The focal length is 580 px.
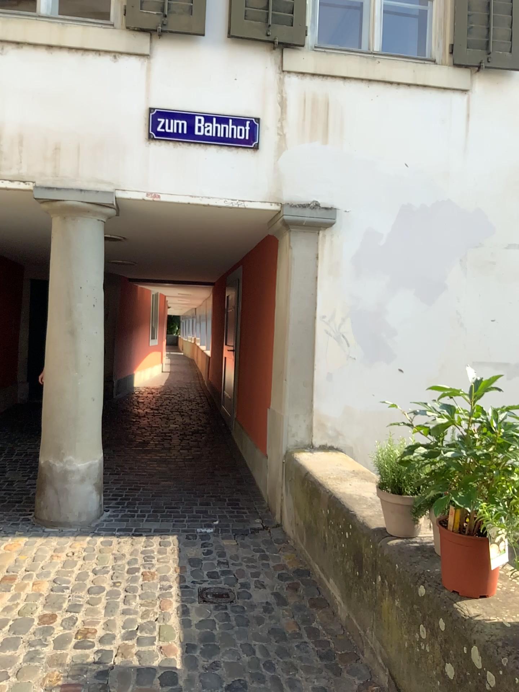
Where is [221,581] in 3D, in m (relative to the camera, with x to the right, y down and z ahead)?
(-0.21, 1.31, 3.18)

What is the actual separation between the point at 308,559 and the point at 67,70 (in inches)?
137

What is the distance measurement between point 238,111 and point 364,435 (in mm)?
2439

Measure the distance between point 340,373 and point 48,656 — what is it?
2522mm

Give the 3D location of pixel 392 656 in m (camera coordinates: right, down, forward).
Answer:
(0.51, 1.21, 2.24)

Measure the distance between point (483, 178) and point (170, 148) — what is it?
91.0 inches

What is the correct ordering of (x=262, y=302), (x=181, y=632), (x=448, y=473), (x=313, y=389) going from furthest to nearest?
1. (x=262, y=302)
2. (x=313, y=389)
3. (x=181, y=632)
4. (x=448, y=473)

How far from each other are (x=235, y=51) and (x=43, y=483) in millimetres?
3239

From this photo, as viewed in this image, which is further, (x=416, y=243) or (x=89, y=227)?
(x=416, y=243)

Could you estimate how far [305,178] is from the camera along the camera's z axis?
13.4 ft

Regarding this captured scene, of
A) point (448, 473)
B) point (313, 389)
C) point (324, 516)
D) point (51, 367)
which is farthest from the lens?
point (313, 389)

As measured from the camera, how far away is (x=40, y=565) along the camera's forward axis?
10.6ft

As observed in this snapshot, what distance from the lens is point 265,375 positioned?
4.81 meters

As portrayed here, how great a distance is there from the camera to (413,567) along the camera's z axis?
2.14 meters

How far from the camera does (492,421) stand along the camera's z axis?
176cm

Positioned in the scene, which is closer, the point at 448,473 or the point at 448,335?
the point at 448,473

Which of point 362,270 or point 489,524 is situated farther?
point 362,270

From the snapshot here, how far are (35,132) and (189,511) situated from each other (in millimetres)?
2832

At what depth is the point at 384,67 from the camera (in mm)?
4133

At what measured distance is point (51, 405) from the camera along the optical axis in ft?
12.7

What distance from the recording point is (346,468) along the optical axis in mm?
3590

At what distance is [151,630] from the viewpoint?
2.65 meters

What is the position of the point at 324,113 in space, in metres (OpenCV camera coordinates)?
(0.45, -1.63, 4.09)
